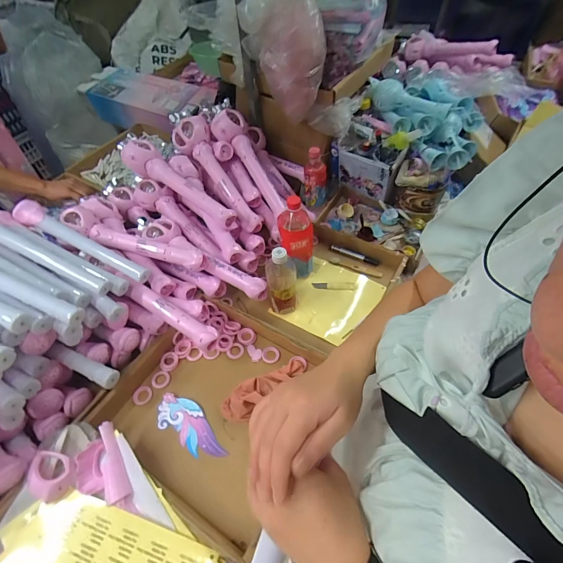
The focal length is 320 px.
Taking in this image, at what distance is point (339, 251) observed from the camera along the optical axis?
874 mm

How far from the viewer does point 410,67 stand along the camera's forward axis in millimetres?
1339

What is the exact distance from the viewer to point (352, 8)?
2.301ft

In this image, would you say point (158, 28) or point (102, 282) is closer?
point (102, 282)

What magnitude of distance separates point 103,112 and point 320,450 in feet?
4.751

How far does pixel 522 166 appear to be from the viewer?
21.6 centimetres

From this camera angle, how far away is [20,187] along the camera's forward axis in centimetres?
84.9

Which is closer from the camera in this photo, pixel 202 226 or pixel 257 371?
pixel 257 371

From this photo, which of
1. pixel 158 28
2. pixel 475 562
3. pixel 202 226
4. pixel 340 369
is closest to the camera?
pixel 475 562

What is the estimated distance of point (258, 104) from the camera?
2.953 feet

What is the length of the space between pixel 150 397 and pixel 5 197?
78.1 centimetres

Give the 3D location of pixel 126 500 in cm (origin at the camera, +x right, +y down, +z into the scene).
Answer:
(-24.8, 34.9, 51.7)

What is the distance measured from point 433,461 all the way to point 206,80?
159.1cm

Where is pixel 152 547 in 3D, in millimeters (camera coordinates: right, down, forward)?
(-193, 398, 484)

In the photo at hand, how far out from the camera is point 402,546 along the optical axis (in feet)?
0.755

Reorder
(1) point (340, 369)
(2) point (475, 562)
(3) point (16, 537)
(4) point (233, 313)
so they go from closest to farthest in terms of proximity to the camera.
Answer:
(2) point (475, 562), (1) point (340, 369), (3) point (16, 537), (4) point (233, 313)

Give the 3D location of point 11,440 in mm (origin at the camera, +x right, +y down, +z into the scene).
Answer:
(-471, 278, 566)

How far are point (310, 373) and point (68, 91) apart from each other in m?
1.803

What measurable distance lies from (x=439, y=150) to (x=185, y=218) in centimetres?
68.5

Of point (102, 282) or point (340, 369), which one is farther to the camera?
point (102, 282)

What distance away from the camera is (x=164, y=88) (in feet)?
3.893

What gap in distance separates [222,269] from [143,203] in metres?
0.313

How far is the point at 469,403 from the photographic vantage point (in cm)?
19.6
